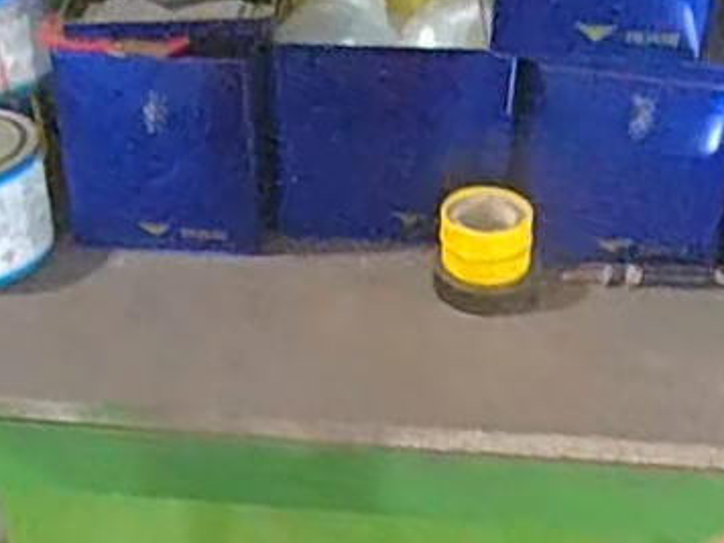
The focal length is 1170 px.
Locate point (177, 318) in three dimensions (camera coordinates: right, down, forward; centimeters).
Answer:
(-11.4, 2.9, 72.3)

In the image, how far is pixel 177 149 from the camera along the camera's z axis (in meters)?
0.76

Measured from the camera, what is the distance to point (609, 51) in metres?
0.71

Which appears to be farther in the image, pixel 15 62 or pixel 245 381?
pixel 15 62

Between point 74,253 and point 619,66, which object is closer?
point 619,66

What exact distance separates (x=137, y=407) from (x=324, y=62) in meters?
0.25

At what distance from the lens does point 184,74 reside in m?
0.74

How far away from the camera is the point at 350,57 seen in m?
0.76

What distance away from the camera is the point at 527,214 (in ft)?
2.42

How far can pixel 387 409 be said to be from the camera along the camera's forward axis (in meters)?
0.69

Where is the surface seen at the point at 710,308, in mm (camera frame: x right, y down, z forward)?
(203, 21, 692)

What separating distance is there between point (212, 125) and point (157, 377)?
0.565 ft

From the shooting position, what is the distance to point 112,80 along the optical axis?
2.417ft

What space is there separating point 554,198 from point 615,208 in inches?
1.54

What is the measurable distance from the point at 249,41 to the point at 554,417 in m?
0.30

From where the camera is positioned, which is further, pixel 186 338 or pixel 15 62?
pixel 15 62

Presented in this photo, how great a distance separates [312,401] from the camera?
68.4 cm

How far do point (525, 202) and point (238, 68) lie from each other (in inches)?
7.91

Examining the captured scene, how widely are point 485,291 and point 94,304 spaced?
25.0 centimetres

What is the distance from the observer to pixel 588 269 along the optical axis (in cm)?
76.3

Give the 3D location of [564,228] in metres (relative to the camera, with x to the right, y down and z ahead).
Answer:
(0.130, -0.027, 0.756)
